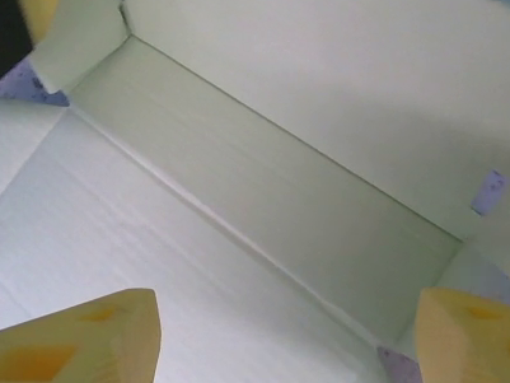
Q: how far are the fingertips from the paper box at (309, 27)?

0.077 meters

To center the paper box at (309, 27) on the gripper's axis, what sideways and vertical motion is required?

right by 0.007 meters / up by 0.036 meters

